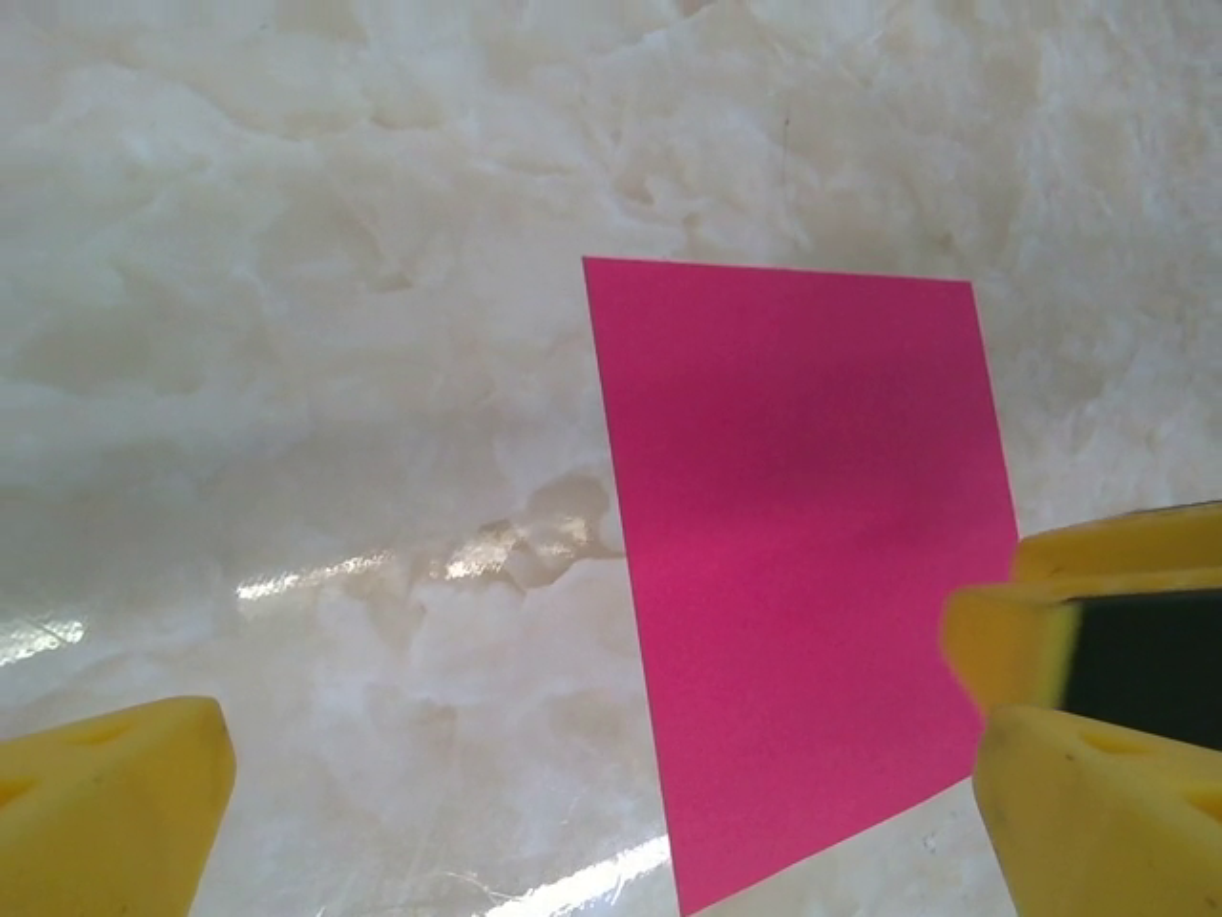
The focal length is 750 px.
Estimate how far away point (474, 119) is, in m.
0.209
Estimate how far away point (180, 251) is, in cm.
16.8
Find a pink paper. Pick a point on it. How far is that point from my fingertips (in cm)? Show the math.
Where the fingertips would meet: pixel (605, 739), depth ≈ 9.4 cm
Pink paper: pixel (804, 421), depth ≈ 25.7 cm
Forward = object depth - fingertip depth = 25.7 - 9.4 = 16.3 cm
Right of the fingertips ≈ 7.0 cm
Down from the fingertips ≈ -4.9 cm
Distance = √(forward² + right² + down²) = √(16.3² + 7.0² + (-4.9)²) = 18.4 cm
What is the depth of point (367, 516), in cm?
18.1
